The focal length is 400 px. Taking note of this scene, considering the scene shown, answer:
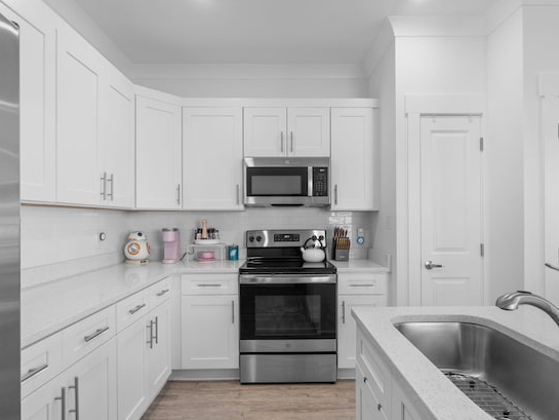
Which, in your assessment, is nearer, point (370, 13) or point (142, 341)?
point (142, 341)

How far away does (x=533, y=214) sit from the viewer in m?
2.43

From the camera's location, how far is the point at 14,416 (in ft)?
3.15

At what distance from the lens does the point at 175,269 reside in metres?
3.07

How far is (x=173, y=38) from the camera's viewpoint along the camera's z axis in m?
3.21

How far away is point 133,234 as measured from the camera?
3.36 m

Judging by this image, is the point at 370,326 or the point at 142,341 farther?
the point at 142,341

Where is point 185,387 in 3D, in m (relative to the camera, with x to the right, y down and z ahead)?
(-0.71, 1.34, 3.02)

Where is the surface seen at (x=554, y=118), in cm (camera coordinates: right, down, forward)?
(169, -56, 242)

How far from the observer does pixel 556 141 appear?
2.41 meters

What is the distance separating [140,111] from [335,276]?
1976 millimetres

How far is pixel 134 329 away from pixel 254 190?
1529mm

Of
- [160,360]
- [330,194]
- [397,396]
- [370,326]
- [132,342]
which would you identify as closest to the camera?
[397,396]

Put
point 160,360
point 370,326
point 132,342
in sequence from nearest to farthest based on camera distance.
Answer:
point 370,326
point 132,342
point 160,360

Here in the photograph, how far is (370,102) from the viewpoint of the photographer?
3.39 meters

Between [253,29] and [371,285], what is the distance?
2.17 meters

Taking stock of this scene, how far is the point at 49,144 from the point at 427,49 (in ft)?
8.29

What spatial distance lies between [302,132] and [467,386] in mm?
2509

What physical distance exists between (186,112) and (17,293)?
105 inches

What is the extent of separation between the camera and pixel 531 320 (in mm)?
1392

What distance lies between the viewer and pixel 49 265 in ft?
7.74

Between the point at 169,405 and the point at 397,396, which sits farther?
the point at 169,405

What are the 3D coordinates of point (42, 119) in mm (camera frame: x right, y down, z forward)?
(-1048, -399, 1792)
